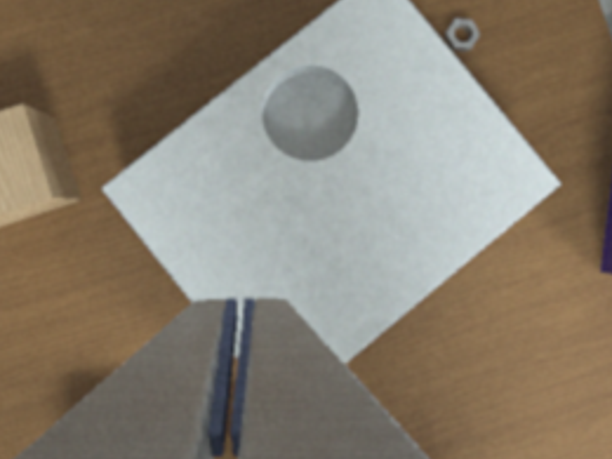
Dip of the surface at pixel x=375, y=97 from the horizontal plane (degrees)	0
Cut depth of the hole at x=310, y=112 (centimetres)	2.1
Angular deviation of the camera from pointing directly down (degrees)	3
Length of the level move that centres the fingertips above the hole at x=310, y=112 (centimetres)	6.7
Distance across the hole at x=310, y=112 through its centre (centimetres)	4.7
